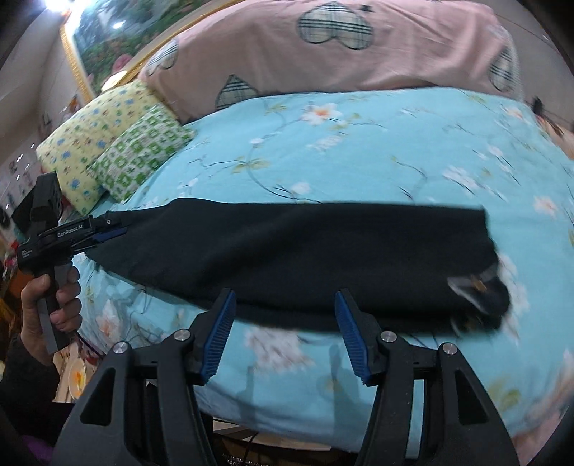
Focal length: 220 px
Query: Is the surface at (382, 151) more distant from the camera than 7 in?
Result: yes
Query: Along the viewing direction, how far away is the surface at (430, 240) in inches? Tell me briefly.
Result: About 6.1 in from the camera.
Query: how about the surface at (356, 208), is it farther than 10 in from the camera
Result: no
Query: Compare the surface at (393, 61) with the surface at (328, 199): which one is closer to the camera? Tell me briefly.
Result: The surface at (328, 199), by the look of it.
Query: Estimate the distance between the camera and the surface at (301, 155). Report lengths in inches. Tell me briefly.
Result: Approximately 15.4 in.
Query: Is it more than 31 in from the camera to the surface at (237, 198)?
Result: no
